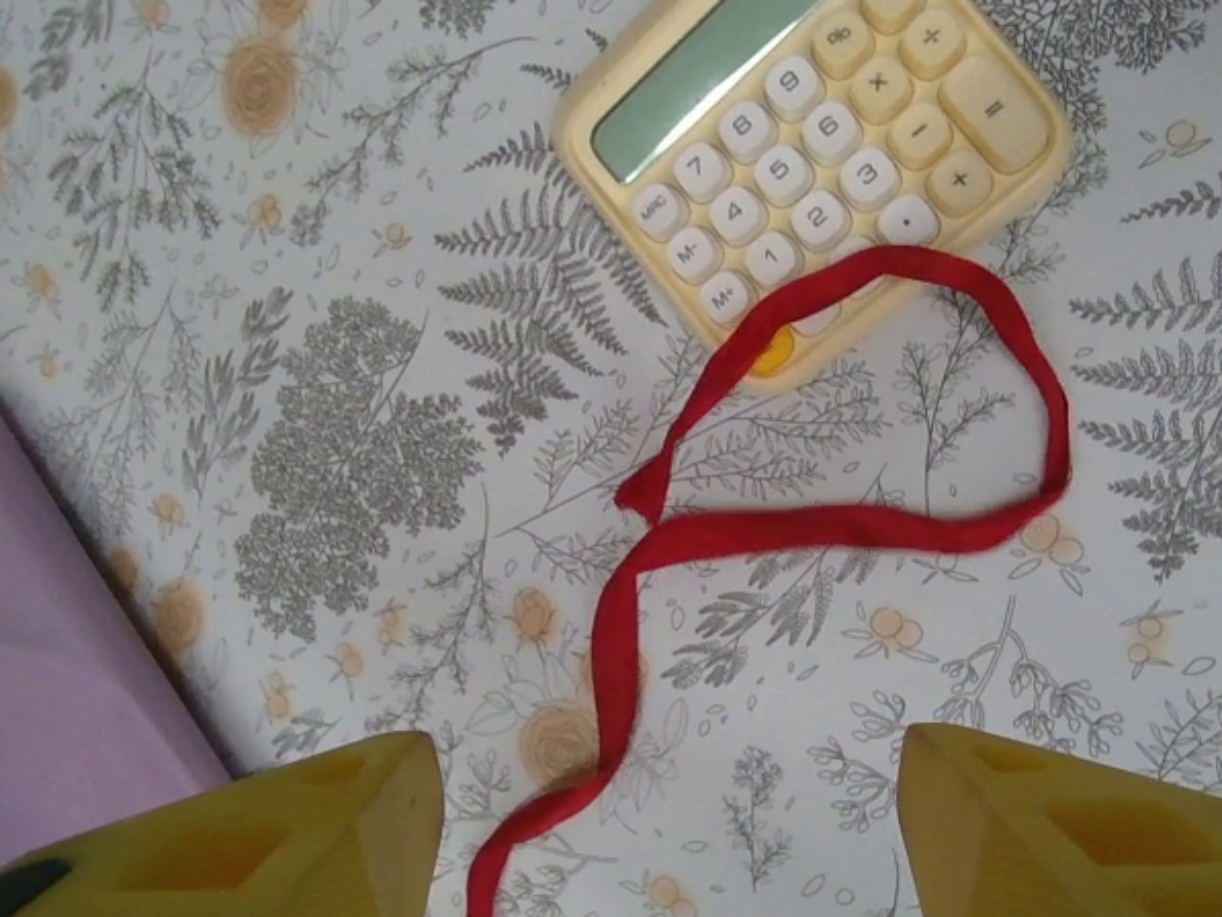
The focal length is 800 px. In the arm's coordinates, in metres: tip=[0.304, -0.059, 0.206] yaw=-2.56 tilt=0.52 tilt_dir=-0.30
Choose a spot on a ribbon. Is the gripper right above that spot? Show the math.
Ribbon: at (819, 527)
Where the gripper would land: (854, 542)
Gap right in the image ≈ -0.012 m
Gap up in the image ≈ 0.004 m
Image right, in the arm's axes = (cos(yaw), sin(yaw)) = (cos(-2.56), sin(-2.56)) = (-0.836, -0.549)
Image up, in the arm's axes = (-sin(yaw), cos(yaw)) = (0.549, -0.836)
Move = gap right · image right + gap up · image up = -0.012 · (-0.836, -0.549) + 0.004 · (0.549, -0.836) = (0.012, 0.003) m
Goal = tip + move = (0.304, -0.059) + (0.012, 0.003) = (0.316, -0.056) m
Length of the move = √(0.012² + 0.003²) = 0.012 m
Lined up (within 0.02 m)? 0.012 < 0.02, so yes
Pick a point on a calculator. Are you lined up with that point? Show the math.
Calculator: at (819, 125)
Where the gripper would land: (854, 542)
Gap right in the image ≈ -0.006 m
Gap up in the image ≈ 0.131 m
Image right, in the arm's axes = (cos(yaw), sin(yaw)) = (cos(-2.56), sin(-2.56)) = (-0.836, -0.549)
Image up, in the arm's axes = (-sin(yaw), cos(yaw)) = (0.549, -0.836)
Move = gap right · image right + gap up · image up = -0.006 · (-0.836, -0.549) + 0.131 · (0.549, -0.836) = (0.077, -0.106) m
Goal = tip + move = (0.304, -0.059) + (0.077, -0.106) = (0.381, -0.165) m
Length of the move = √(0.077² + (-0.106)²) = 0.131 m
Lined up (within 0.02 m)? 0.131 ≥ 0.02, so no
